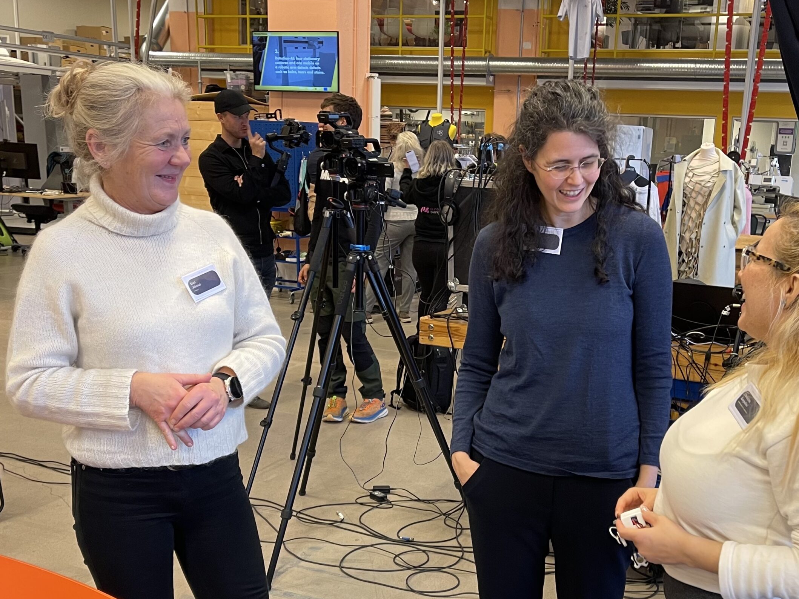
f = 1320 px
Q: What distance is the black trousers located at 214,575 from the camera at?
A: 264 centimeters
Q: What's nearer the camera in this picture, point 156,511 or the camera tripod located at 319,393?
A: Point 156,511
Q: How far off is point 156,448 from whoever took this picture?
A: 249 centimeters
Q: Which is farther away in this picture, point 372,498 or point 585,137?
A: Point 372,498
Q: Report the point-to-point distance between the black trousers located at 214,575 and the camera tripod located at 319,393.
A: 148 centimeters
